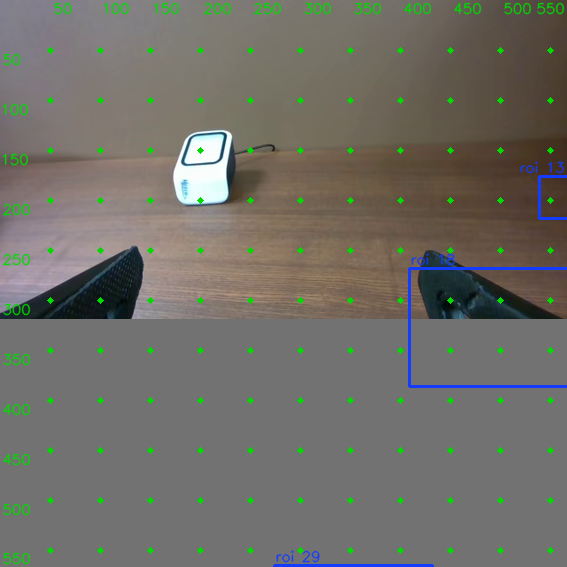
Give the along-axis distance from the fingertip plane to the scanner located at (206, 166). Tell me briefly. Something like 34.4 cm.
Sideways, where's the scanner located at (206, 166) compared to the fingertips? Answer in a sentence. It's 12.3 cm left.
